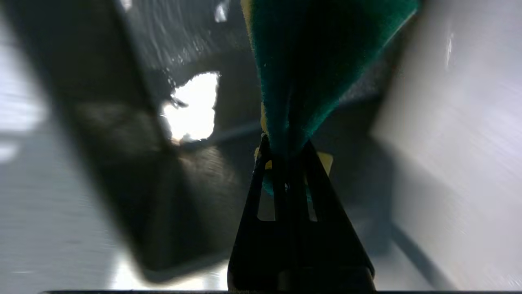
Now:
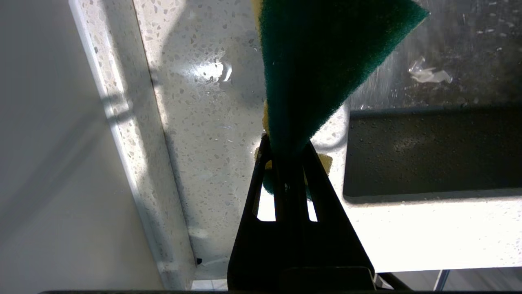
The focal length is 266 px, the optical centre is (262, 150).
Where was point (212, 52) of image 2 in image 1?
out of view
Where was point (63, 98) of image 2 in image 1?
out of view
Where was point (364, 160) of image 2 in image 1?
[203, 202]
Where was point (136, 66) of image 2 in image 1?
out of view
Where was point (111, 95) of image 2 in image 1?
out of view
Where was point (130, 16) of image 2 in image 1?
out of view
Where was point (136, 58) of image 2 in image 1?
out of view
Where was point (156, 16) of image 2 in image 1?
out of view
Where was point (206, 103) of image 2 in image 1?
out of view
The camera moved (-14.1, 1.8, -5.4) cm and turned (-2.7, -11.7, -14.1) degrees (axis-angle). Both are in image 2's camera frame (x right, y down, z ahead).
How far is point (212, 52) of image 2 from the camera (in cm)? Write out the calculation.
In image 1: out of view, so can't triangulate
Depth ≈ 19.7 cm
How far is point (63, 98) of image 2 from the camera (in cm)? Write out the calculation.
In image 1: out of view, so can't triangulate
Depth ≈ 13.4 cm
